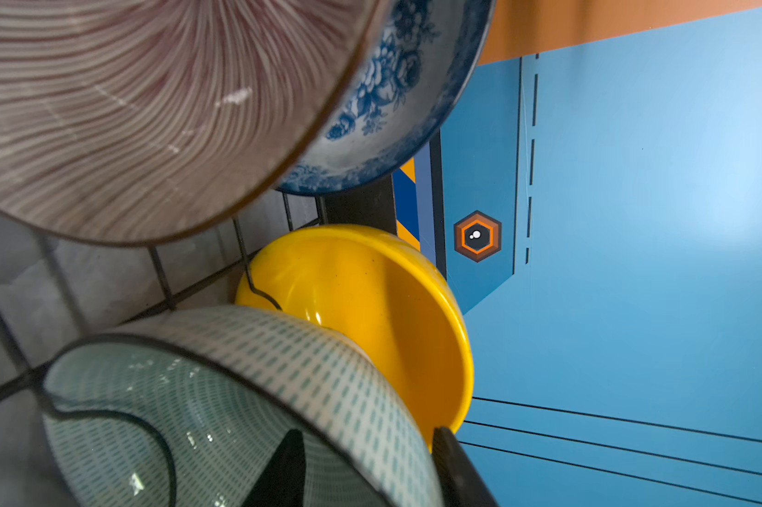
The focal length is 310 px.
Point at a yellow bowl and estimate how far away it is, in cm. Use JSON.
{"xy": [373, 311], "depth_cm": 15.9}
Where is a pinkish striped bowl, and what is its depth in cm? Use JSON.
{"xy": [134, 109], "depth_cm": 7.8}
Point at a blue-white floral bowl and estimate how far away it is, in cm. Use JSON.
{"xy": [404, 96], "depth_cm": 12.8}
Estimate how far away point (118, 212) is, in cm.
6.1
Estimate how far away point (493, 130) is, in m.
0.263
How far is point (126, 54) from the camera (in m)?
0.080
